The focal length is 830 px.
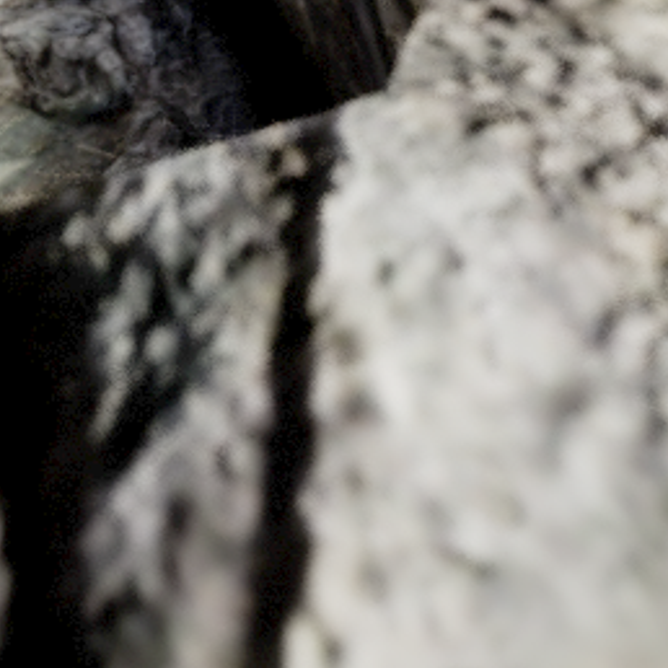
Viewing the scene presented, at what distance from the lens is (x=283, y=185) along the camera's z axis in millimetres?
210

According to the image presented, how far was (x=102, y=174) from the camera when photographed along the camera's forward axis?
0.50m

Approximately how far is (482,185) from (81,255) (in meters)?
0.10

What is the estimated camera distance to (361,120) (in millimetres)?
221

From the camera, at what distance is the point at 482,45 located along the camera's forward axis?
0.22 metres

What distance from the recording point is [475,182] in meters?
0.20

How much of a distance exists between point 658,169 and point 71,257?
0.14 m

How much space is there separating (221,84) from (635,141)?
1.34 feet

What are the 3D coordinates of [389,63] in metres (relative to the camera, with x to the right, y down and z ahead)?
(0.02, -0.11, 0.32)

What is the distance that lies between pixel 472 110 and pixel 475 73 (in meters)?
0.01

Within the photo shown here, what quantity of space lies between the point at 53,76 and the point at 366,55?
34cm

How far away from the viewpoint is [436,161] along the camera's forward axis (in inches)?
8.2

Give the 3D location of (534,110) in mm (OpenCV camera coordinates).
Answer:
(54, -60, 212)

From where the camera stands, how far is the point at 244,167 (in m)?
0.22

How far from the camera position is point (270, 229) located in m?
0.20

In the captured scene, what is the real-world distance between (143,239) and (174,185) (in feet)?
0.06

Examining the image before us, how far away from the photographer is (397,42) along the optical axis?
0.30 meters

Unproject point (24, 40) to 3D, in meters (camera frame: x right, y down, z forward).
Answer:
(-0.26, -0.25, 0.66)
